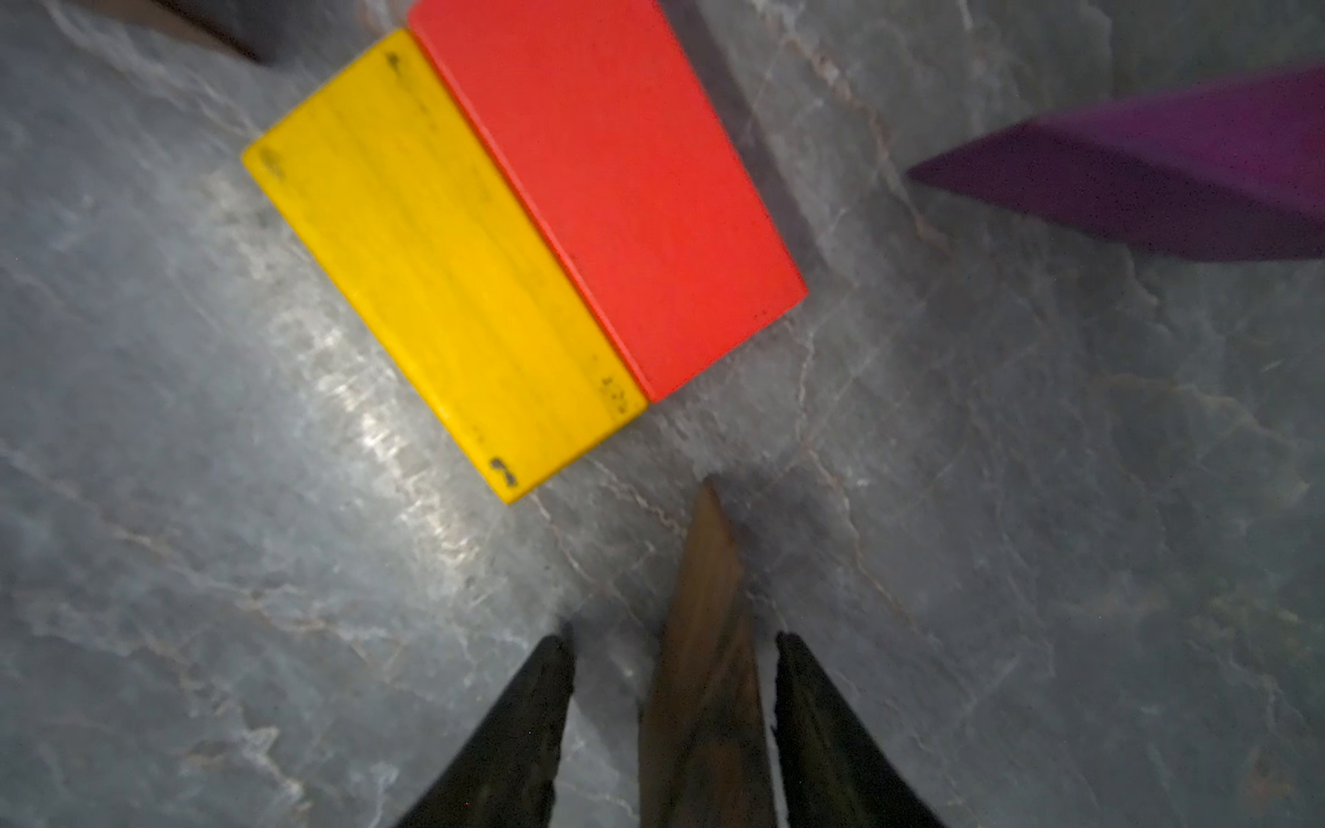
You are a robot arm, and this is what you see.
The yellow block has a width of 28 mm.
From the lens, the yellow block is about 64 mm away.
